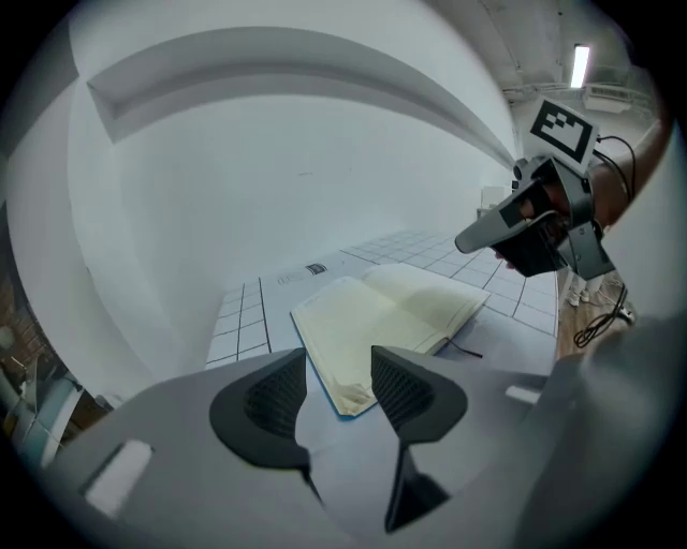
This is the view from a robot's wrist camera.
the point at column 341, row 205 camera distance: 557 mm.
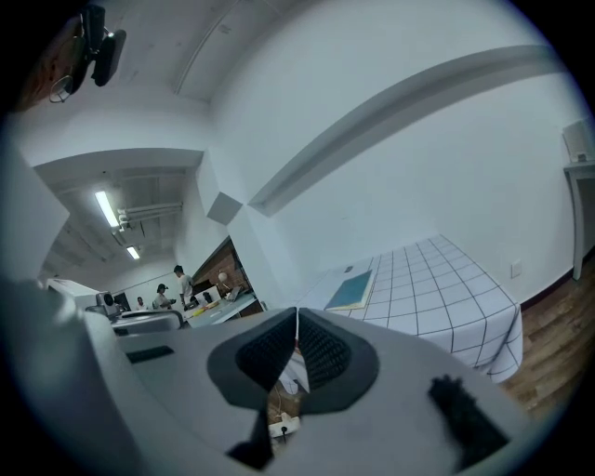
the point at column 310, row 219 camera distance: 954 mm.
